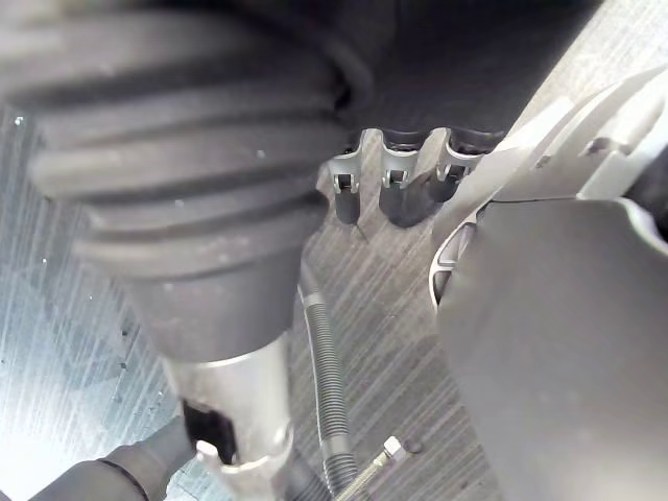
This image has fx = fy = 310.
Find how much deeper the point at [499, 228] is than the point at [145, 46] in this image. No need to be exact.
131 mm
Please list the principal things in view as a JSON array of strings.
["dark ribbed bellows-like piece", "pale cylindrical end piece", "grey corrugated tube", "thin rod or hose with a hexagonal end", "large smooth grey part", "row of three pale curved pieces"]
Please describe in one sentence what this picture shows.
The picture shows a close-up view of mechanical-looking parts, with a dark ribbed bellows-like piece in the foreground, a large smooth grey part on the right and a ribbed tube between them, above a streaked grey surface.
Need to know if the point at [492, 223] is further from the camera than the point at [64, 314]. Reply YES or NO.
NO
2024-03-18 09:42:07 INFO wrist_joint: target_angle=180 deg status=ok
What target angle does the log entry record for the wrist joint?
The recorded target angle is 180 degrees.
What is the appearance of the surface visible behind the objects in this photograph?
Grey with fine, light streaks
